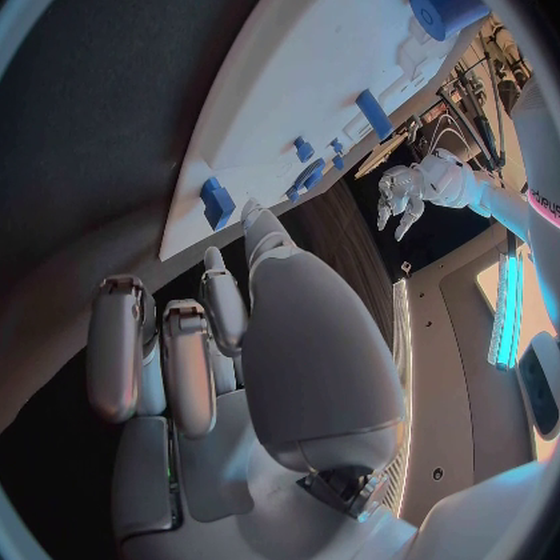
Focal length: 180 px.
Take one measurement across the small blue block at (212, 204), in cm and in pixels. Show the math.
True size ≈ 2.0 cm
Endpoints: (204, 210), (228, 195)
Size in pixels = √((228 - 204)² + (210 - 195)²) = 28 px
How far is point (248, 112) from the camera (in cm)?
6.9
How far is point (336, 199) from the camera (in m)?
1.77
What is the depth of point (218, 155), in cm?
8.1
